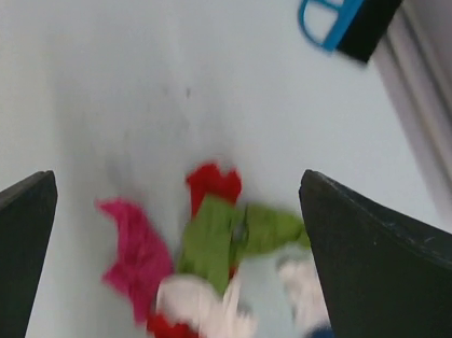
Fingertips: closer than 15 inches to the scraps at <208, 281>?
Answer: Yes.
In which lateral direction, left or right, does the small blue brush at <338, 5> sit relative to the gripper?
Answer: Right.
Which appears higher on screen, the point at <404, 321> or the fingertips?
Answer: The fingertips.
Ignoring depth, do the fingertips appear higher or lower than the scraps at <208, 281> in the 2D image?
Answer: Higher.
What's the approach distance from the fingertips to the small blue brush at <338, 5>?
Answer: 10 inches.
